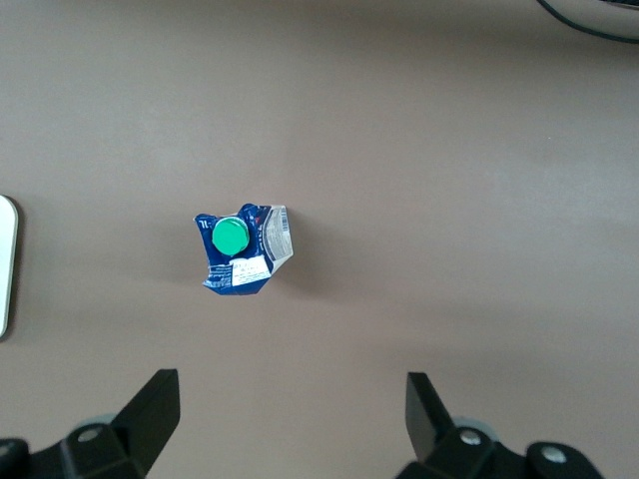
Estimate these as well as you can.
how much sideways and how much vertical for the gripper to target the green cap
2.7 inches left, 1.9 inches up
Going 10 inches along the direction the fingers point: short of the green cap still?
no
